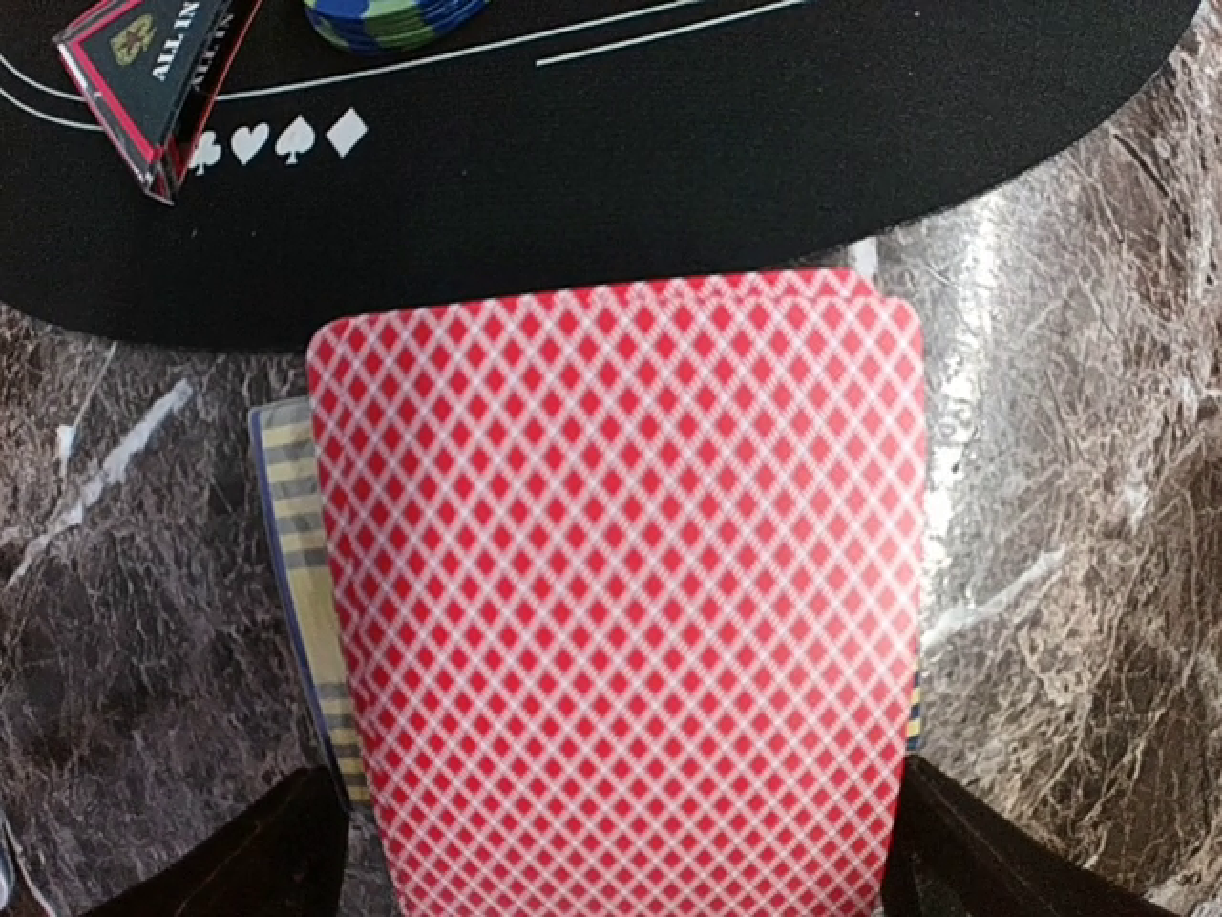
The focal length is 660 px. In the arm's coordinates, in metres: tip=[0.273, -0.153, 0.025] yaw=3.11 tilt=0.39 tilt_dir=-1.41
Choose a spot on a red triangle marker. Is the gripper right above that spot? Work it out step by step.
Red triangle marker: pixel (149, 60)
Spot straight below the gripper: (609, 808)
Offset right in the picture ≈ -0.092 m
Offset up in the picture ≈ 0.139 m
Picture right, in the arm's axes = (cos(yaw), sin(yaw)) = (cos(3.11), sin(3.11)) = (-1.000, 0.032)
Picture up, in the arm's axes = (-sin(yaw), cos(yaw)) = (-0.032, -1.000)
Move = offset right * picture right + offset up * picture up = -0.092 * (-1.000, 0.032) + 0.139 * (-0.032, -1.000) = (0.088, -0.142) m
Goal = tip + move = (0.273, -0.153) + (0.088, -0.142) = (0.361, -0.295) m
Length of the move = sqrt(0.088^2 + (-0.142)^2) = 0.167 m
Lined up (within 0.02 m)? 0.167 >= 0.02, so no
